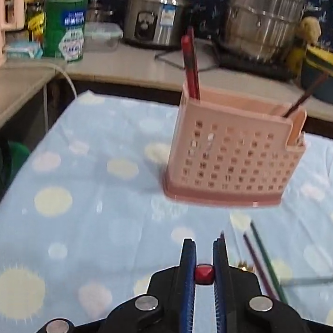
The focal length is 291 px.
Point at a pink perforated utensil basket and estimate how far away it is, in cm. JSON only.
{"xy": [232, 153], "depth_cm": 36.6}
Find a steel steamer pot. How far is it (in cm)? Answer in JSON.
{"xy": [265, 11], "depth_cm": 80.3}
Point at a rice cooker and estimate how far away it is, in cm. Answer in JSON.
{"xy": [156, 14], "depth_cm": 86.0}
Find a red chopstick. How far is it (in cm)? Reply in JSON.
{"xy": [204, 273], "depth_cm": 11.3}
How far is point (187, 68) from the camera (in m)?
0.291
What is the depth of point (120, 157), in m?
0.443
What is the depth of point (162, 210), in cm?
37.7
